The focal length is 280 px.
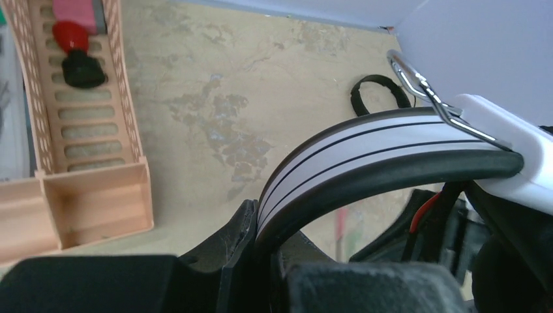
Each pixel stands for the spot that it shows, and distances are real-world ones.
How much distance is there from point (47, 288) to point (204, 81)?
0.439 meters

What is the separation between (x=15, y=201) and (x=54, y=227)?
54 mm

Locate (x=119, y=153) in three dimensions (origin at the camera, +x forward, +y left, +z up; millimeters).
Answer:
(345, 201, 7)

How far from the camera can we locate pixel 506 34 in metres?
0.584

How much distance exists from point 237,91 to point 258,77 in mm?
55

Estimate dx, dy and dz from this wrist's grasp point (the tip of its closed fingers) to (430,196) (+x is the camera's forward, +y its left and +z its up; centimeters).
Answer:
(16.4, -17.5, -1.7)

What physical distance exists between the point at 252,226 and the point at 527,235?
0.084 metres

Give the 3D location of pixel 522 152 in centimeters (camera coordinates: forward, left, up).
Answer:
(6.8, -6.0, 0.2)

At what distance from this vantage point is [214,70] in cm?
45.3

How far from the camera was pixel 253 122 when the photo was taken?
1.505 feet

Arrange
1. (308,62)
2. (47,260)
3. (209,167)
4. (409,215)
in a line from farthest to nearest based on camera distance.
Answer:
(308,62)
(209,167)
(409,215)
(47,260)

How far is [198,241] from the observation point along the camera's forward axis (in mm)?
364

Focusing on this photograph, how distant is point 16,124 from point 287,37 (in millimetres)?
446

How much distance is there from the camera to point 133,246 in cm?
32.7

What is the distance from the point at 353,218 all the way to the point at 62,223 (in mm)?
417

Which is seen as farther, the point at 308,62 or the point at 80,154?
the point at 308,62

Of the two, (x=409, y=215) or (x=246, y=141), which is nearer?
(x=409, y=215)

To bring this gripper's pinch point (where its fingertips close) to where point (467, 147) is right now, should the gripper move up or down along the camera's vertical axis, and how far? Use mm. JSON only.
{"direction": "up", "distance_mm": 28}

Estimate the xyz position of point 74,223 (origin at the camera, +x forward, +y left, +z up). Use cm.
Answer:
(30.4, 22.7, -7.0)

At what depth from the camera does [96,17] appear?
35.9 centimetres

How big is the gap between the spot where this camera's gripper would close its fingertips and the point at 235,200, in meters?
0.265

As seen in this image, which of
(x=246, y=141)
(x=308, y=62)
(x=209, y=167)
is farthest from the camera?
(x=308, y=62)

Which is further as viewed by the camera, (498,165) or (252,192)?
(252,192)

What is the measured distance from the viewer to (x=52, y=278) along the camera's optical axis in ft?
0.104

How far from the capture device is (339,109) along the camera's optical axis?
0.568 meters

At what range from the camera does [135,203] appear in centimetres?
33.8

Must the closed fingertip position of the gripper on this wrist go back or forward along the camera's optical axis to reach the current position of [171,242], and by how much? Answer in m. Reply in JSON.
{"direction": "forward", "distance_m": 0.200}
